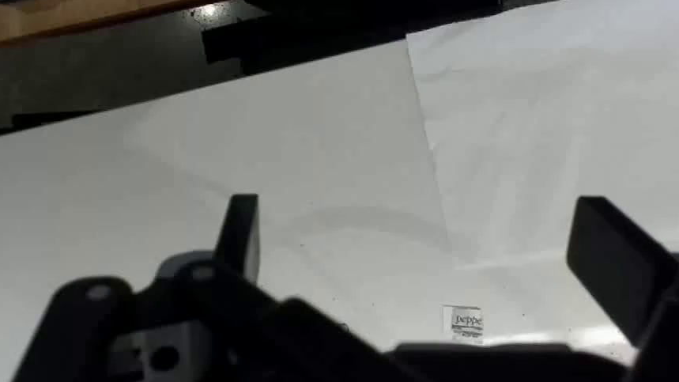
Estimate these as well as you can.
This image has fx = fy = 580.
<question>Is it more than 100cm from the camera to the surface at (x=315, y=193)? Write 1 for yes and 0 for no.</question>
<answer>0</answer>
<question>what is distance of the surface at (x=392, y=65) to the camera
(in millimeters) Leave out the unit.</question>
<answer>421</answer>
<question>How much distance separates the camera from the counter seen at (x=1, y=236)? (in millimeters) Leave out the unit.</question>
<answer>500</answer>
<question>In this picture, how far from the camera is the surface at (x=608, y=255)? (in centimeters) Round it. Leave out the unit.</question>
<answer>15</answer>
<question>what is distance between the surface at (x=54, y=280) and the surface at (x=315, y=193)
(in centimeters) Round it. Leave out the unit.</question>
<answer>25</answer>
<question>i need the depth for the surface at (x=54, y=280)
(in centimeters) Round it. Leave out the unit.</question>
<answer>50</answer>
